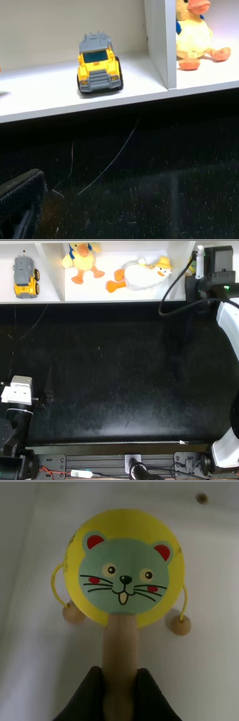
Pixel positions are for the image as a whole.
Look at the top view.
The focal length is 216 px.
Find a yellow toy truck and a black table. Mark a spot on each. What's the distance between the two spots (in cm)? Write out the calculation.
Yellow toy truck: pixel (99, 63), depth: about 29.0 cm
Black table: pixel (193, 165), depth: about 30.6 cm
Difference in the image plane: about 19.3 cm
Depth difference = 30.6 - 29.0 = 1.6 cm
Straight-line distance = sqrt(difference in the image plane^2 + depth difference^2) = sqrt(19.3^2 + 1.6^2) = 19.4 cm
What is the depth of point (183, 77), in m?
0.325
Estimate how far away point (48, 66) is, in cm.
44.1
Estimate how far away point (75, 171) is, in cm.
32.0
